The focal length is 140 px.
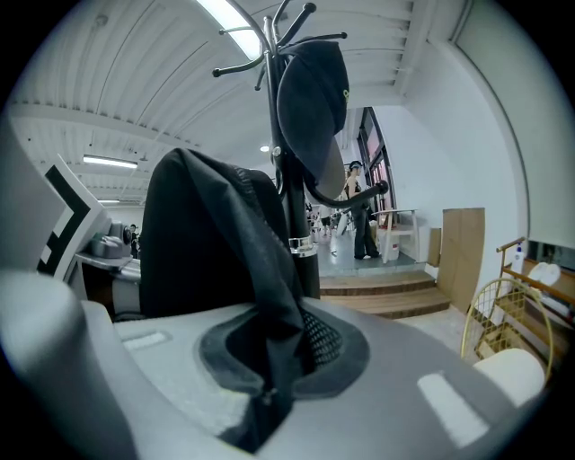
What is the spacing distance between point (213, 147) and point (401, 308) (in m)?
4.046

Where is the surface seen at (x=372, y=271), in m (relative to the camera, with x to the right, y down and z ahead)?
(1.142, 0.592, 1.634)

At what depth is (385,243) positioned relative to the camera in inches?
66.16

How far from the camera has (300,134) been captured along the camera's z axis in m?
0.106

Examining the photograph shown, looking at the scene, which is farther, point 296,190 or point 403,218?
point 403,218

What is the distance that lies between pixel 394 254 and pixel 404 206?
41.77 inches

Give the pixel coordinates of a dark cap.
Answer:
[314,100]

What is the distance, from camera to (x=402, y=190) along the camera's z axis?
6.837 feet

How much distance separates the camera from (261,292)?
3.36 inches

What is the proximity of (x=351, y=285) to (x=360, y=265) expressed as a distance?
0.468 m

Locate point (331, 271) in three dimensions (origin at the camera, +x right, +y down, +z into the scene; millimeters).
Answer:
(619, 634, 1884)

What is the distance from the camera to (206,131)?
6.354ft

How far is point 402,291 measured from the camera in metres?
1.207

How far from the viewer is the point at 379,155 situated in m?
3.256

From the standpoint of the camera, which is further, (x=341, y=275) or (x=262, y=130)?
(x=262, y=130)

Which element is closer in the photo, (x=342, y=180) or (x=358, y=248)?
(x=342, y=180)

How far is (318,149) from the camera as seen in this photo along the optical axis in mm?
123

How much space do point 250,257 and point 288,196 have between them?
0.098m
